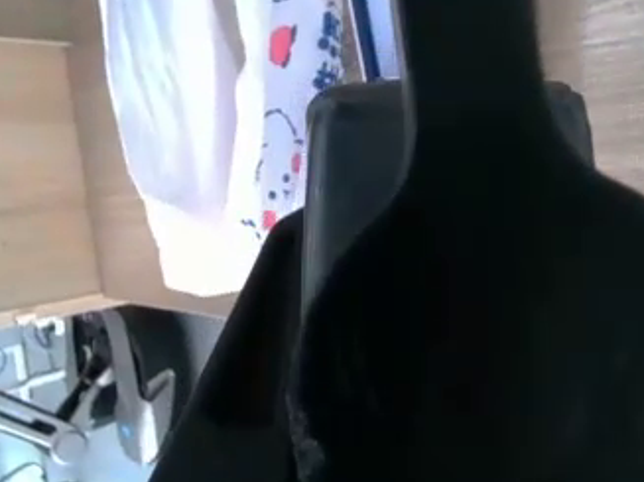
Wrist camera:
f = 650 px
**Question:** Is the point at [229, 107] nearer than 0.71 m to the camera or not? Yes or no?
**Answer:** Yes

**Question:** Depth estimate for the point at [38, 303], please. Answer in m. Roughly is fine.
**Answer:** 0.82 m

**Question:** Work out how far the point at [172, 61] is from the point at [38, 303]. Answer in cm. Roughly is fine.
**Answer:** 43 cm

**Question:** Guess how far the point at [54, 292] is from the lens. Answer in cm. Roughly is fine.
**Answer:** 84 cm

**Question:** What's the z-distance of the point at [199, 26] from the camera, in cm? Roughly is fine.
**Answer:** 52 cm

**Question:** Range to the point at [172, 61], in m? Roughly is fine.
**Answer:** 0.54 m

